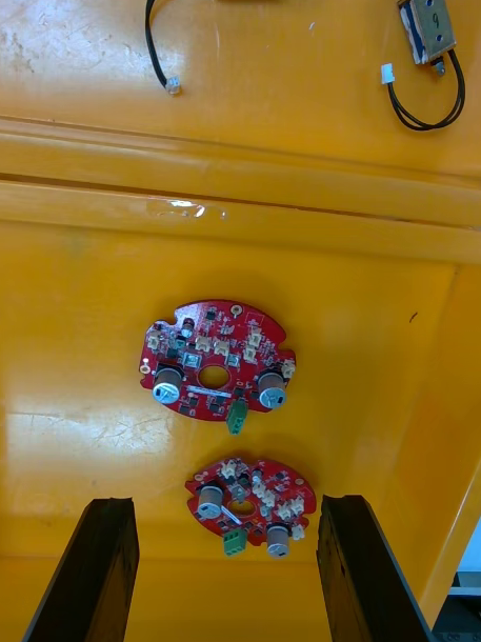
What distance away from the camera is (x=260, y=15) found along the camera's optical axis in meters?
0.191

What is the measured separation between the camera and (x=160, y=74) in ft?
0.642

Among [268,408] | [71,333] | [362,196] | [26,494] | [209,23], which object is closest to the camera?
[362,196]

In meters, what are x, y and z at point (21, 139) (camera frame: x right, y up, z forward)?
(-0.080, 0.067, 0.147)

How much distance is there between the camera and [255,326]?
23.9 cm

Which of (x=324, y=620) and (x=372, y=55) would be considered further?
(x=324, y=620)

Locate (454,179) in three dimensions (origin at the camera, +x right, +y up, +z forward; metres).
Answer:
(0.116, 0.077, 0.225)

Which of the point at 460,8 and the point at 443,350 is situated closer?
the point at 460,8

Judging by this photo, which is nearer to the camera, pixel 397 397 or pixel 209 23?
pixel 209 23

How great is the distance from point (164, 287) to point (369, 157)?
13.3cm

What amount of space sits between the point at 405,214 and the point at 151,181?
103 mm

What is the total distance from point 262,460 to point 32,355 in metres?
0.162

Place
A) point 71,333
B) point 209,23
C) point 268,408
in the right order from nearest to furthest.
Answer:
point 209,23 < point 71,333 < point 268,408

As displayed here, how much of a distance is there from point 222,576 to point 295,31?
0.365m

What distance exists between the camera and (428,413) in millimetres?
271

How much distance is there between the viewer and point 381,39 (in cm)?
19.9

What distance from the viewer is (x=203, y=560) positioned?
1.079ft

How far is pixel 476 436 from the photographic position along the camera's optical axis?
0.227m

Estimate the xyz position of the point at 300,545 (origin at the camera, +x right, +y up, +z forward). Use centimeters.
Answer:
(4.7, -17.8, 32.9)

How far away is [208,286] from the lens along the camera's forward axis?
0.787ft

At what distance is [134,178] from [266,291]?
11.1cm

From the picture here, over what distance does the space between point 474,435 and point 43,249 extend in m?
0.257

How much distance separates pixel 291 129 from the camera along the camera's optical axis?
21.1cm
